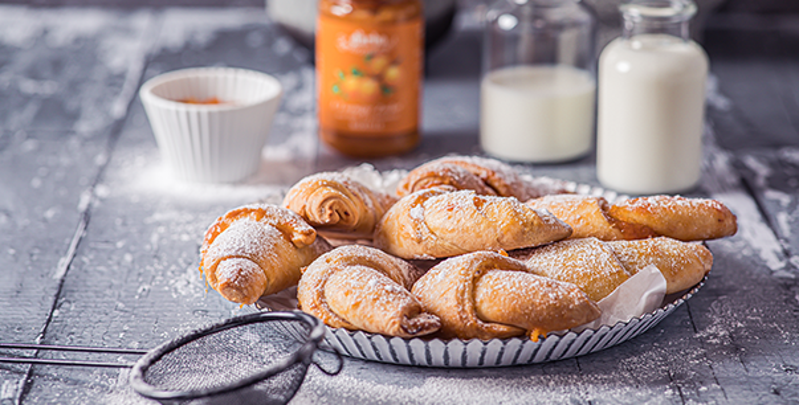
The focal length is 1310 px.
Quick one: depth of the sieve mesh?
24.4 in

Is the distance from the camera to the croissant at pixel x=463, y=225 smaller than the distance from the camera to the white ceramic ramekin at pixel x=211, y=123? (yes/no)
yes

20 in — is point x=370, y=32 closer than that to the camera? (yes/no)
no

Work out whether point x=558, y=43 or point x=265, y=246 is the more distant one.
point x=558, y=43

